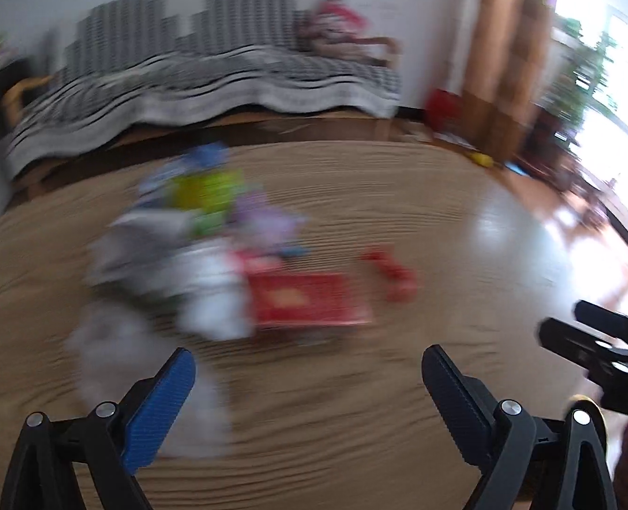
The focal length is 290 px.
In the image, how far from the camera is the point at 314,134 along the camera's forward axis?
5.174 feet

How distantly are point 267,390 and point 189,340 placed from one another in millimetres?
76

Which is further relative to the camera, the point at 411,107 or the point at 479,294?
the point at 411,107

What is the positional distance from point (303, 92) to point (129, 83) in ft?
2.163

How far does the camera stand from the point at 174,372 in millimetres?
87

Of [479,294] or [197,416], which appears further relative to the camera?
[479,294]

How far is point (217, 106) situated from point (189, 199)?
0.802 m

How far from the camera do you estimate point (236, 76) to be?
33.57 inches

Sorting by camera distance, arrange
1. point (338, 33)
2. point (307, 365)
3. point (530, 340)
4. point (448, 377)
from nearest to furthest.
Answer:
point (448, 377), point (307, 365), point (530, 340), point (338, 33)

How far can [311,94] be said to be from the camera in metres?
0.987

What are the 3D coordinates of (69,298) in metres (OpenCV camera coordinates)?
(-0.248, 0.041, 0.213)

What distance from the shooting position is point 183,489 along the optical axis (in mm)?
130

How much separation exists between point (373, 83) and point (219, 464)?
1280 mm

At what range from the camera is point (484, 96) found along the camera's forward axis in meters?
1.604

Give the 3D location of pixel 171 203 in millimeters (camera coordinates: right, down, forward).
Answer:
(-152, -57, 279)

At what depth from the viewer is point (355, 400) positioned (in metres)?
0.195

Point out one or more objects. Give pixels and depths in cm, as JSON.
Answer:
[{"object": "purple wrapper", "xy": [267, 220], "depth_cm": 24.8}, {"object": "green-yellow packet", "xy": [206, 195], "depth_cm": 27.7}, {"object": "small red wrapper", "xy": [391, 274], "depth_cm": 28.7}, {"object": "red bin", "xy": [443, 105], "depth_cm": 193.7}, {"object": "round wooden table", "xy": [399, 209], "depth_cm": 37.2}, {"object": "flat red packet", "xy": [309, 300], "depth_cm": 22.1}]

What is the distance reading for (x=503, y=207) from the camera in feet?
1.437
